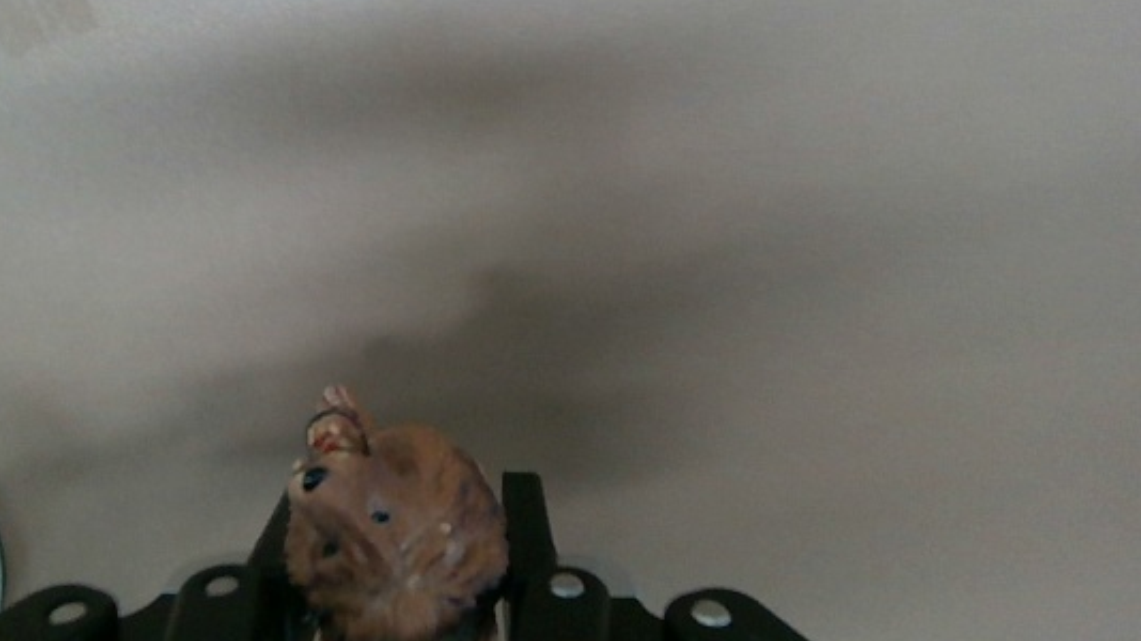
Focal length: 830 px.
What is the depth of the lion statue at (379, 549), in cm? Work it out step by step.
Actual size ≈ 3.5 cm
Edge pixels: (285, 546), (509, 555)
Size in pixels = √((509 - 285)² + (555 - 546)²) = 224 px
Depth = focal length × actual size / size in pixels = 830 × 3.5 / 224 = 13.0 cm
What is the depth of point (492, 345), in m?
0.21
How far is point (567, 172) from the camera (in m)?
0.20
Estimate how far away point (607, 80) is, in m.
0.19
